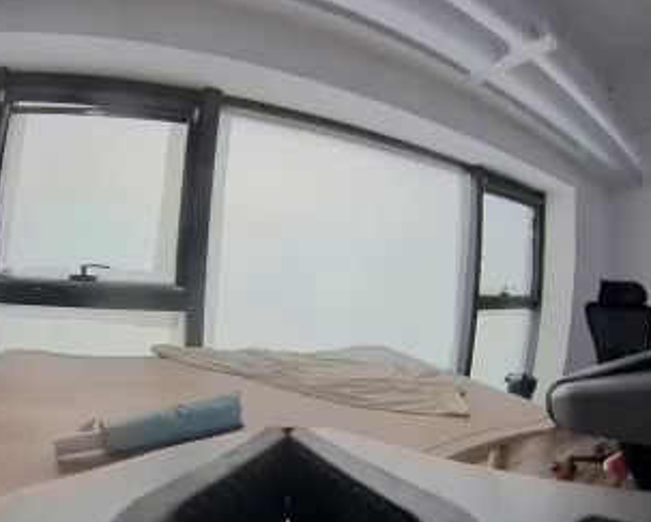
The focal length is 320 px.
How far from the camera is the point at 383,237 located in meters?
1.804

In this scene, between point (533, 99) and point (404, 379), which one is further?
point (533, 99)

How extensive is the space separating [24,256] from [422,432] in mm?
1499

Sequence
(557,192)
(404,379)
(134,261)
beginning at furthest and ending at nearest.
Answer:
(557,192), (134,261), (404,379)

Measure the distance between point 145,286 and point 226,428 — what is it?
0.868 meters

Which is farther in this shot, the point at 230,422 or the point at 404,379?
the point at 404,379

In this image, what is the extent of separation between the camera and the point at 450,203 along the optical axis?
81.49 inches

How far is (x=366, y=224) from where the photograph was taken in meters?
1.748

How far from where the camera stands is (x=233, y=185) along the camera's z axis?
1.401 meters

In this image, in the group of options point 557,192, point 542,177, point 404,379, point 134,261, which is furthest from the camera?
point 557,192

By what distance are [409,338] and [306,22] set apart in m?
1.711

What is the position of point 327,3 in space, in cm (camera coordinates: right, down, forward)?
(3.3, -96.3, 104.1)

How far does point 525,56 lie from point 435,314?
1.473 m

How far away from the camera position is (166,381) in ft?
2.393

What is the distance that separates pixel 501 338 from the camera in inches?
92.80

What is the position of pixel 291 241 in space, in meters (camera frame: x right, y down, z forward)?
(-0.163, -0.093, 1.539)

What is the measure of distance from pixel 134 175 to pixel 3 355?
33.57 inches

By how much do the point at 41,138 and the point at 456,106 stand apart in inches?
77.22

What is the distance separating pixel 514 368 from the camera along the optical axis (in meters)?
2.483

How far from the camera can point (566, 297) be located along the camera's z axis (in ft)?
7.566

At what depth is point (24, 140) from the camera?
37.79 inches

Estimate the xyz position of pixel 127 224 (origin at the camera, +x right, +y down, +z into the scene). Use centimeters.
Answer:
(-81.1, -15.7, 118.8)
